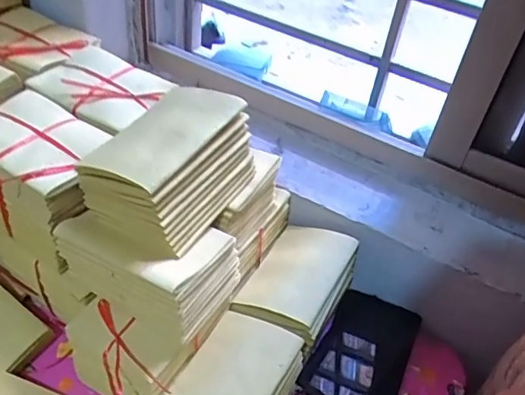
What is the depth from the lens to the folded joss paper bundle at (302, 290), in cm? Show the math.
Opposite edges: (322, 228), (274, 323)
Real span parallel to the image plane: about 14.0 cm
Span in pixels = sqrt((322 - 274)^2 + (323 - 228)^2) = 106 px
Focal length: about 510 px
Distance = focal length * real span / span in pixels = 510 * 14.0 / 106 = 67.4 cm
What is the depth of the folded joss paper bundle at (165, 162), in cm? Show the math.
Opposite edges: (111, 227), (241, 97)
Real span parallel to the image plane: about 20.3 cm
Span in pixels = sqrt((241 - 111)^2 + (227 - 97)^2) = 184 px
Distance = focal length * real span / span in pixels = 510 * 20.3 / 184 = 56.3 cm
